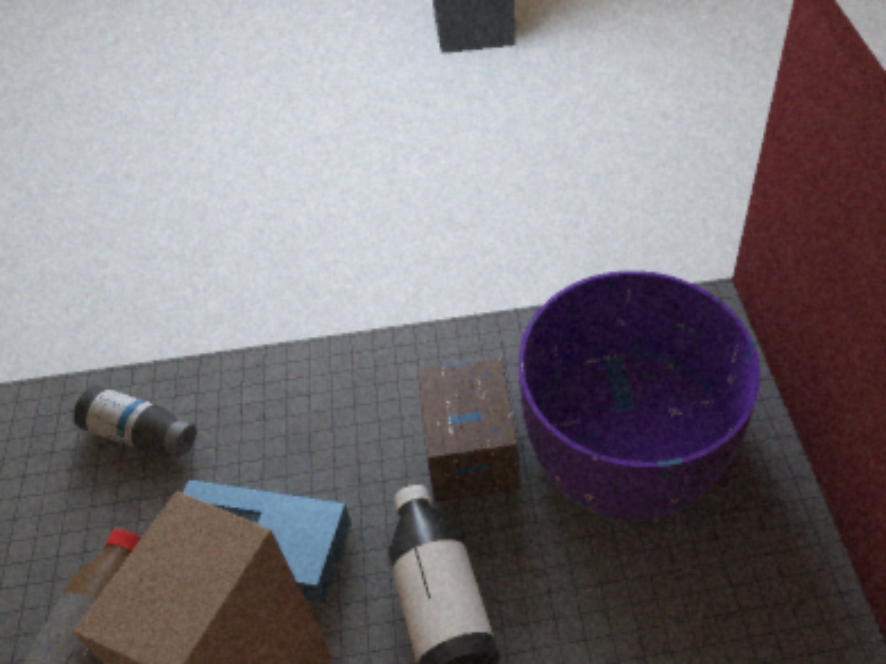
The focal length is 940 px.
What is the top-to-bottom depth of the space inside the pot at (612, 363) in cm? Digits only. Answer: 11.0
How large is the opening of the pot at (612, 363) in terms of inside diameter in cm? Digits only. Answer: 19.9
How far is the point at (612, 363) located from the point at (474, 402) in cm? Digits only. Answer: 17.7
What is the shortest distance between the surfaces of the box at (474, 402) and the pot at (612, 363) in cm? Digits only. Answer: 1.0
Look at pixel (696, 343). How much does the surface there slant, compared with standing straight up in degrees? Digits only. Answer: 7
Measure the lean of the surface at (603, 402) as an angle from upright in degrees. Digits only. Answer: 90
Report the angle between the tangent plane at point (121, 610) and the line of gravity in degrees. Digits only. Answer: 90
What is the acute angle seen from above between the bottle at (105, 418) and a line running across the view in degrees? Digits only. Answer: 24
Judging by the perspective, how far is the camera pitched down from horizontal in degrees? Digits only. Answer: 52
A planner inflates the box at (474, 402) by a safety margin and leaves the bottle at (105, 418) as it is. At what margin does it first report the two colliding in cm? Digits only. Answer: 21.3
